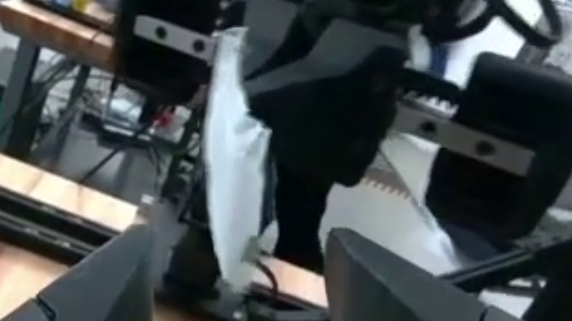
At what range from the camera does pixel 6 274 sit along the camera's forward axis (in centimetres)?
53.6

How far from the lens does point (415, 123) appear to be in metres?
0.235

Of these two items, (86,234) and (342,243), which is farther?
(86,234)

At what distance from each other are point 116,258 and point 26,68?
166.6 cm

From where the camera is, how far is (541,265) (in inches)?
25.43

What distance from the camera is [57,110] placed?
8.325 ft

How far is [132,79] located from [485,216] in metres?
0.164

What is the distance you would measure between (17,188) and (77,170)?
73.42 inches

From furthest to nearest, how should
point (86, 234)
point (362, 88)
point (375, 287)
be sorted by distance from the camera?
point (86, 234), point (362, 88), point (375, 287)

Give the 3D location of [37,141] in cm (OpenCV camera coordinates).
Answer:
(-98.2, -7.6, 221.9)

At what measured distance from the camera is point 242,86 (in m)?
0.187

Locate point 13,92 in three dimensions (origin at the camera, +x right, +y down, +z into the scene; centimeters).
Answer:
(-77.8, -19.7, 159.2)

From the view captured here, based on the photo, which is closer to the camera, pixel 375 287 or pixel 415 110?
pixel 375 287

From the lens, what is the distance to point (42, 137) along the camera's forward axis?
232.6cm

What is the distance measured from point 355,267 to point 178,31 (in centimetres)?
19.3

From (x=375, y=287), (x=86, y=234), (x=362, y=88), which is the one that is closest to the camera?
(x=375, y=287)

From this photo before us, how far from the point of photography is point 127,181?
8.435 feet

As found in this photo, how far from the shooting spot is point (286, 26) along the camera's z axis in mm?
229

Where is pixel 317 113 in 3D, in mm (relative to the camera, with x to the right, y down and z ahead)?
(10, -17, 215)

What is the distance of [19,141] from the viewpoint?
1.862 m

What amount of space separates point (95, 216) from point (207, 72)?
1.606 ft

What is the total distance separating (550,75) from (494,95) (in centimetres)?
1.9

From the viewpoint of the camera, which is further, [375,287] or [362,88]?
[362,88]
